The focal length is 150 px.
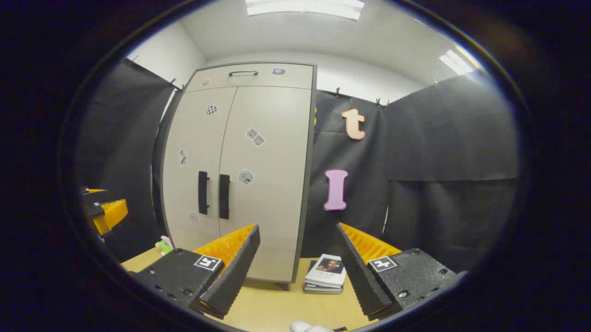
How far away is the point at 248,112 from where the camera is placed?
16.73 inches

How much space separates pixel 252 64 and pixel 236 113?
274 millimetres

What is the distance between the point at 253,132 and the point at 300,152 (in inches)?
6.37

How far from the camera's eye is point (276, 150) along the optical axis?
1.398 ft

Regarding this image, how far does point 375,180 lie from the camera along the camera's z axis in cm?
101.9

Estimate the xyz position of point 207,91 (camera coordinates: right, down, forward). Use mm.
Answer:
(-343, -342, 415)

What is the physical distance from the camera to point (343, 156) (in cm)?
101.8

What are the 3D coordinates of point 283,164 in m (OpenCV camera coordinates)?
(-0.039, -0.016, 0.426)

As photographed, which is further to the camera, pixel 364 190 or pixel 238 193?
pixel 364 190

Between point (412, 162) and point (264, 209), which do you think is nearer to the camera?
point (264, 209)

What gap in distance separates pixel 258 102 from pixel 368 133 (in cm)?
92.8

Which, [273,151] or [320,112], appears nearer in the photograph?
[273,151]

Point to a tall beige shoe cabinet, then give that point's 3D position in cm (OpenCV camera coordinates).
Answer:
(240, 175), at (-16.6, 2.1, 41.5)

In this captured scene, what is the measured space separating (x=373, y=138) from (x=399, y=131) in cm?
23.6

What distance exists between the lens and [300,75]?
0.446 meters

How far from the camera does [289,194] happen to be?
42.4 cm

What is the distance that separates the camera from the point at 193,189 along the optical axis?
1.307 feet

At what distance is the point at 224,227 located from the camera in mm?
406
